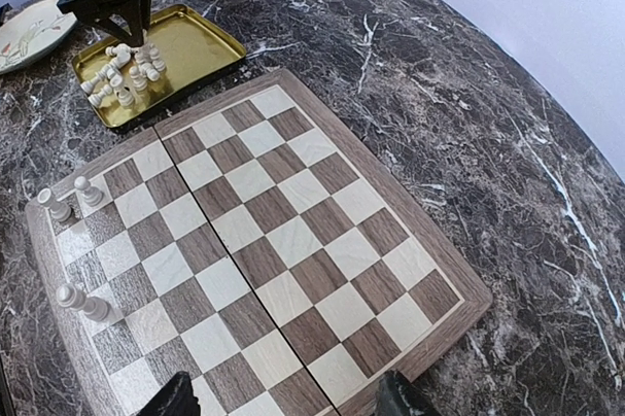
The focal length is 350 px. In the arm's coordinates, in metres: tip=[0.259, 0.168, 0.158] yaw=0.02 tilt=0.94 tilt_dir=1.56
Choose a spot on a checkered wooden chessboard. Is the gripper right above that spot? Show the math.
Checkered wooden chessboard: at (255, 255)
Going straight down, the gripper lands at: (279, 387)
Offset right in the image ≈ -0.016 m
Offset up in the image ≈ 0.089 m
Image right, in the arm's axes = (cos(yaw), sin(yaw)) = (cos(0.02), sin(0.02)) = (1.000, 0.020)
Image up, in the arm's axes = (-sin(yaw), cos(yaw)) = (-0.020, 1.000)
Move = offset right × image right + offset up × image up = -0.016 × (1.000, 0.020) + 0.089 × (-0.020, 1.000) = (-0.018, 0.089) m
New position = tip + move = (0.259, 0.168) + (-0.018, 0.089) = (0.241, 0.257) m
Distance to move = √((-0.018)² + 0.089²) = 0.091 m
Lined up (within 0.02 m)? 0.091 ≥ 0.02, so no
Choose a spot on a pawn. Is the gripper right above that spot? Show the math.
Pawn: at (93, 195)
Going straight down, the gripper lands at: (279, 387)
Offset right in the image ≈ -0.150 m
Offset up in the image ≈ 0.133 m
Image right, in the arm's axes = (cos(yaw), sin(yaw)) = (cos(0.02), sin(0.02)) = (1.000, 0.020)
Image up, in the arm's axes = (-sin(yaw), cos(yaw)) = (-0.020, 1.000)
Move = offset right × image right + offset up × image up = -0.150 × (1.000, 0.020) + 0.133 × (-0.020, 1.000) = (-0.153, 0.130) m
New position = tip + move = (0.259, 0.168) + (-0.153, 0.130) = (0.106, 0.298) m
Distance to move = √((-0.153)² + 0.130²) = 0.201 m
Lined up (within 0.02 m)? 0.201 ≥ 0.02, so no
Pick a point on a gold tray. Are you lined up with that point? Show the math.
Gold tray: at (198, 50)
Going straight down, the gripper lands at: (279, 387)
Offset right in the image ≈ -0.099 m
Offset up in the image ≈ 0.349 m
Image right, in the arm's axes = (cos(yaw), sin(yaw)) = (cos(0.02), sin(0.02)) = (1.000, 0.020)
Image up, in the arm's axes = (-sin(yaw), cos(yaw)) = (-0.020, 1.000)
Move = offset right × image right + offset up × image up = -0.099 × (1.000, 0.020) + 0.349 × (-0.020, 1.000) = (-0.106, 0.347) m
New position = tip + move = (0.259, 0.168) + (-0.106, 0.347) = (0.153, 0.515) m
Distance to move = √((-0.106)² + 0.347²) = 0.363 m
Lined up (within 0.02 m)? 0.363 ≥ 0.02, so no
